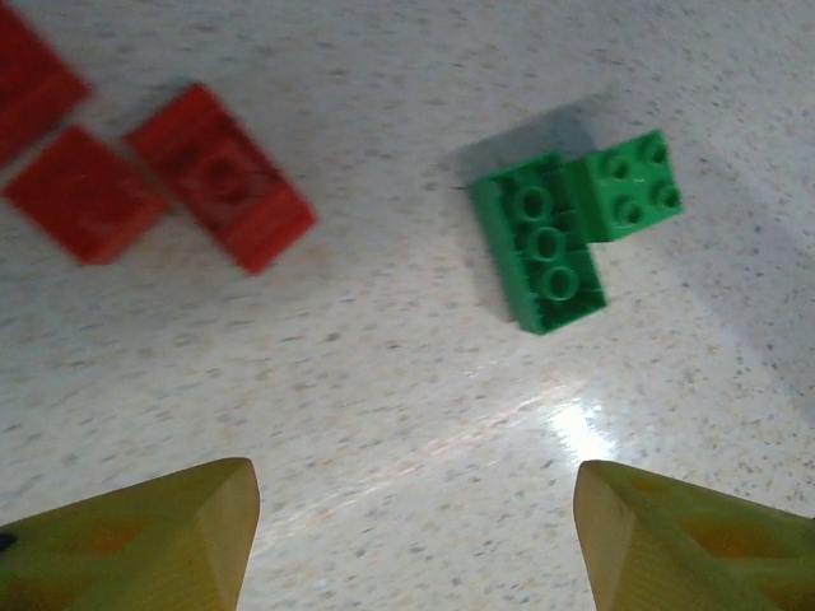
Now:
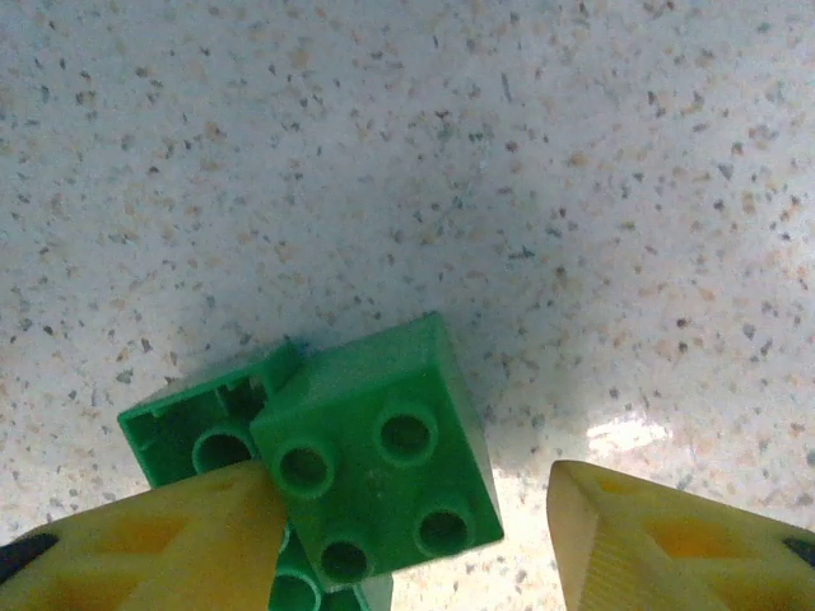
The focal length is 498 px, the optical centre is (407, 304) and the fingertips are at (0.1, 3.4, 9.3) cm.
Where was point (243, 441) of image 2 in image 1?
[542, 192]
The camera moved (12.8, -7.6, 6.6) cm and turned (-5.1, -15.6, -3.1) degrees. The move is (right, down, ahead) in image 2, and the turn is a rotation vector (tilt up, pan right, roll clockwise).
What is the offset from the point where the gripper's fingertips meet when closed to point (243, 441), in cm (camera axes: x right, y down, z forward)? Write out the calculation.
Same point in image 1: (542, 192)
Lens distortion: small
With the camera's turn undone = (542, 192) rotated by (5.1, 15.6, 3.1) degrees = (718, 139)
Parallax in x = 718 - 243 = 475 px
Pixels from centre = 718 - 407 = 311 px
Depth = (focal length × move right - pixels from centre × move ahead) / parallax = (498 × 12.8 - 311 × 6.6) / 475 = (6374.4 - 2052.6) / 475 = 4321.8 / 475 = 9.1 cm
Right of the camera = (x - centre x) × depth / focal length = (243 - 407) × 9.1 / 498 = -3.0 cm
Down from the camera = (y - centre y) × depth / focal length = (441 - 304) × 9.1 / 498 = 2.5 cm
Offset = (right, down, depth) - fingertips = (-3.0, 2.5, 9.1) - (0.1, 3.4, 9.3) = (-3.1, -0.9, -0.2) cm
Between the fingers? maybe
